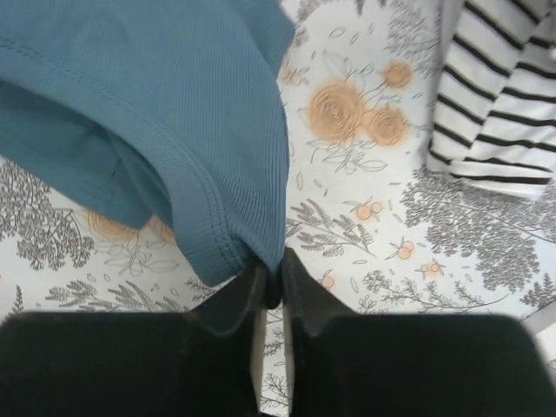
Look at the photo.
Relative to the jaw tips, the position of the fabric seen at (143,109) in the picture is higher.
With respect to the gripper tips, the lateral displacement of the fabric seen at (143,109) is 6.8 cm to the left.
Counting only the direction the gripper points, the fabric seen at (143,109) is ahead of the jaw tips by 7.1 cm.
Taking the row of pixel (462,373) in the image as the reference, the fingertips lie above it.
